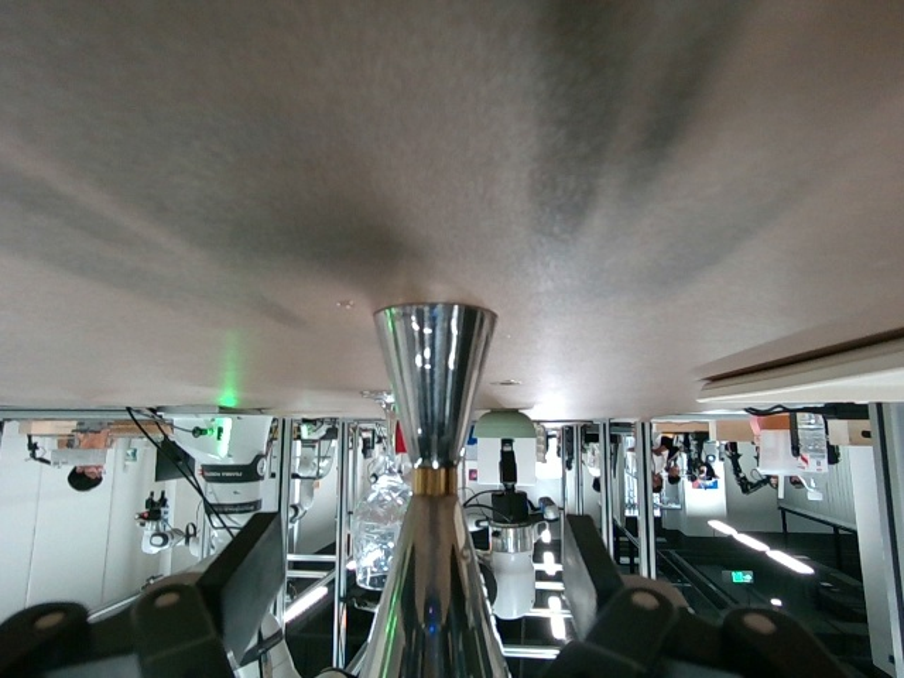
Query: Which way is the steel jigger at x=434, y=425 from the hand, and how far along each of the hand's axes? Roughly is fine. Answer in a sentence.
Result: The hand-frame displacement from the fingertips to the steel jigger at x=434, y=425 is 0 centimetres right, 4 centimetres up and 1 centimetre forward.
